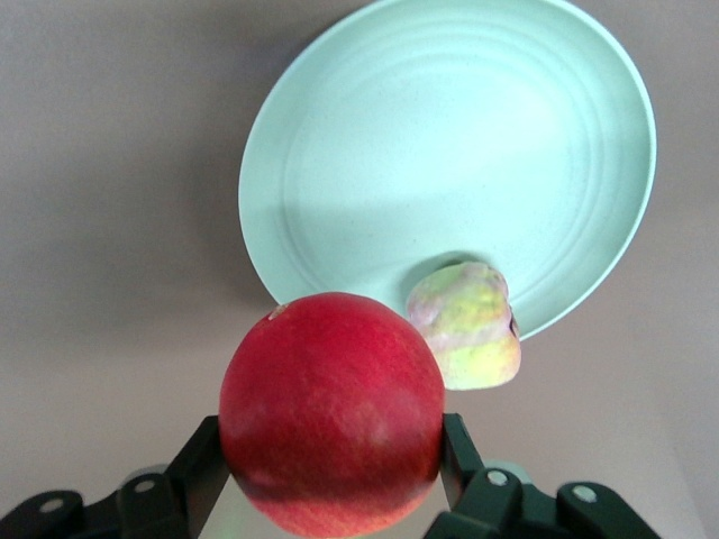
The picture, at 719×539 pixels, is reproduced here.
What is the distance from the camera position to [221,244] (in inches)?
10.80

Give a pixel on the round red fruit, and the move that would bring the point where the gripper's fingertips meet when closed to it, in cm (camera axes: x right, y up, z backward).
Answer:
(331, 410), offset (0.3, 2.4, 5.4)

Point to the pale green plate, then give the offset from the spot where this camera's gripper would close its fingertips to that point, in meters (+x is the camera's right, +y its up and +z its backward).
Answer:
(449,170), offset (0.061, 0.117, -0.084)

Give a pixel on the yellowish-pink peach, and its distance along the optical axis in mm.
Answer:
[463, 325], 238 mm

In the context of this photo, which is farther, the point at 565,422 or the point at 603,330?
the point at 565,422

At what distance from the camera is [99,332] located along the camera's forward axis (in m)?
0.313

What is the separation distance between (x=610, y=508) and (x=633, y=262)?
24.2 centimetres

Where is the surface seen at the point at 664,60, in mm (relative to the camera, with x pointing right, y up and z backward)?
(153, 107, -219)

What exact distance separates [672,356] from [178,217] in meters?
0.386

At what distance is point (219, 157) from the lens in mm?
241

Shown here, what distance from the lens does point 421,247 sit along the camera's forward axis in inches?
10.89

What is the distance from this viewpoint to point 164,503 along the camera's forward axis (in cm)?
10.2

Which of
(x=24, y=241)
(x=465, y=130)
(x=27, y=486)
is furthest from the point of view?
(x=27, y=486)

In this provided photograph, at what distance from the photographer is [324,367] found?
114 mm

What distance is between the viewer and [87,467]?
0.412 m

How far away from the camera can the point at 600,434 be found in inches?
16.05

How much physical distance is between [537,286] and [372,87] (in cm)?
16.7

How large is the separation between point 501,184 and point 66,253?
0.273m

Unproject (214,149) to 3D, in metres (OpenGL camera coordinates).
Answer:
(-0.082, 0.067, -0.239)

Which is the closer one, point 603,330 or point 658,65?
point 658,65
